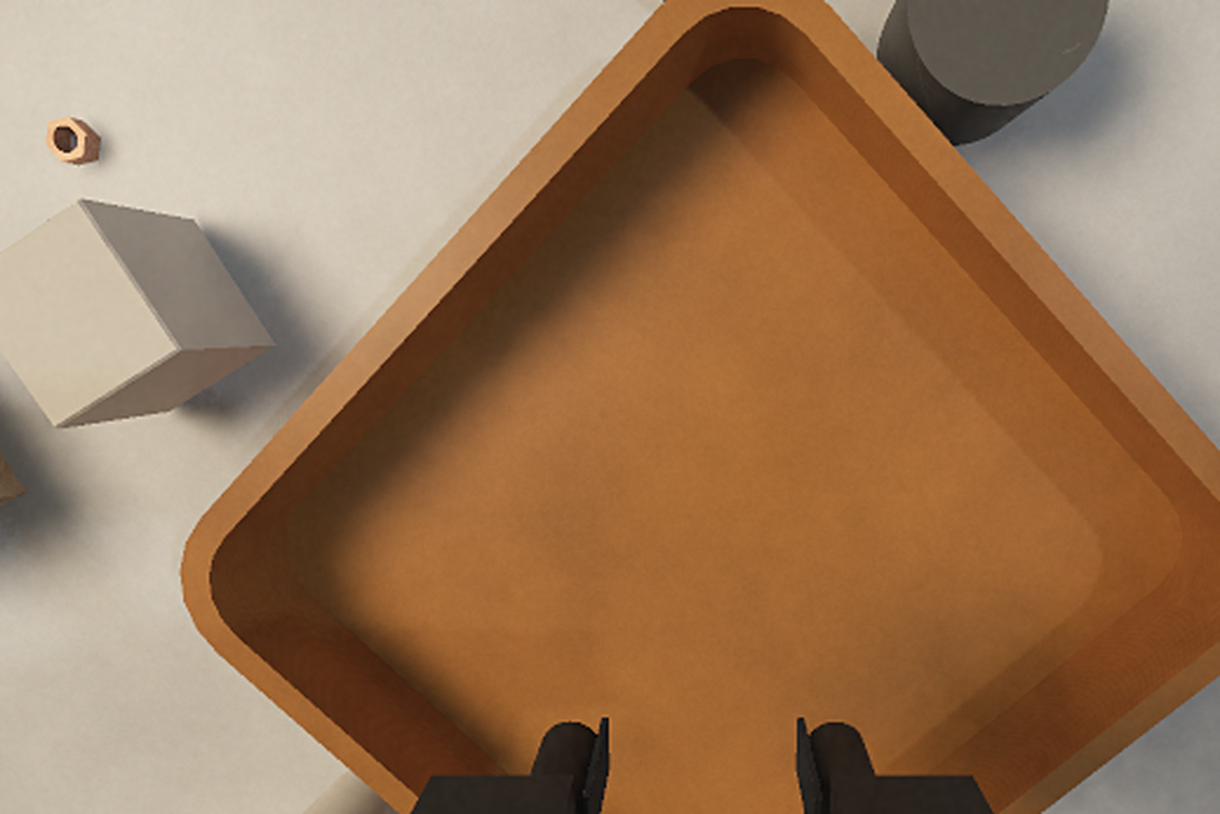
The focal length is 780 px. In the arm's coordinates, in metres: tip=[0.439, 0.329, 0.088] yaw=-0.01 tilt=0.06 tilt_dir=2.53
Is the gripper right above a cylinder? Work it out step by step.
Cylinder: at (995, 17)
Where the gripper would land: (717, 585)
Offset right in the picture ≈ 0.055 m
Offset up in the picture ≈ 0.130 m
Picture right, in the arm's axes = (cos(yaw), sin(yaw)) = (cos(-0.01), sin(-0.01)) = (1.000, -0.010)
Picture up, in the arm's axes = (-sin(yaw), cos(yaw)) = (0.010, 1.000)
Move = offset right · picture right + offset up · picture up = 0.055 · (1.000, -0.010) + 0.130 · (0.010, 1.000) = (0.056, 0.129) m
Target = tip + move = (0.439, 0.329) + (0.056, 0.129) = (0.495, 0.458) m
Length of the move = √(0.056² + 0.129²) = 0.141 m
Lined up (within 0.02 m)? 0.141 ≥ 0.02, so no
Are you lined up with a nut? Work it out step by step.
Nut: at (62, 139)
Where the gripper would land: (717, 585)
Offset right in the picture ≈ -0.167 m
Offset up in the picture ≈ 0.115 m
Picture right, in the arm's axes = (cos(yaw), sin(yaw)) = (cos(-0.01), sin(-0.01)) = (1.000, -0.010)
Picture up, in the arm's axes = (-sin(yaw), cos(yaw)) = (0.010, 1.000)
Move = offset right · picture right + offset up · picture up = -0.167 · (1.000, -0.010) + 0.115 · (0.010, 1.000) = (-0.166, 0.117) m
Target = tip + move = (0.439, 0.329) + (-0.166, 0.117) = (0.273, 0.446) m
Length of the move = √((-0.166)² + 0.117²) = 0.203 m
Lined up (within 0.02 m)? 0.203 ≥ 0.02, so no
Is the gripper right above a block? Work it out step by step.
Block: at (114, 314)
Where the gripper would land: (717, 585)
Offset right in the picture ≈ -0.133 m
Offset up in the picture ≈ 0.072 m
Picture right, in the arm's axes = (cos(yaw), sin(yaw)) = (cos(-0.01), sin(-0.01)) = (1.000, -0.010)
Picture up, in the arm's axes = (-sin(yaw), cos(yaw)) = (0.010, 1.000)
Move = offset right · picture right + offset up · picture up = -0.133 · (1.000, -0.010) + 0.072 · (0.010, 1.000) = (-0.132, 0.073) m
Target = tip + move = (0.439, 0.329) + (-0.132, 0.073) = (0.307, 0.402) m
Length of the move = √((-0.132)² + 0.073²) = 0.151 m
Lined up (within 0.02 m)? 0.151 ≥ 0.02, so no
